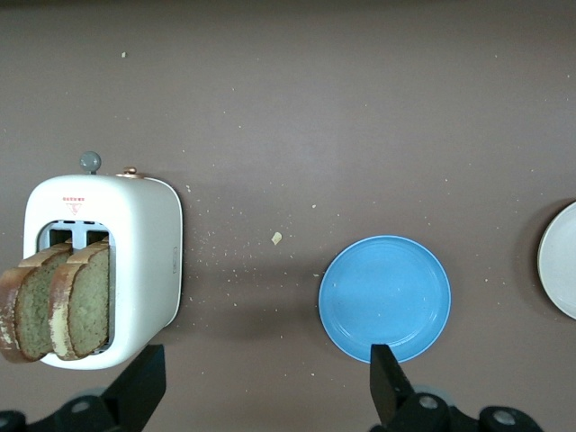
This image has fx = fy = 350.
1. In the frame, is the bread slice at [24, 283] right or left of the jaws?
left
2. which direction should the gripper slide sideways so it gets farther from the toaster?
right
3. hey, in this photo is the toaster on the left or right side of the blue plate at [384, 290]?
left
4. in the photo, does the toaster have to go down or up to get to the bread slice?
down
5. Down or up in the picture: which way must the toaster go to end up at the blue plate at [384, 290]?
down
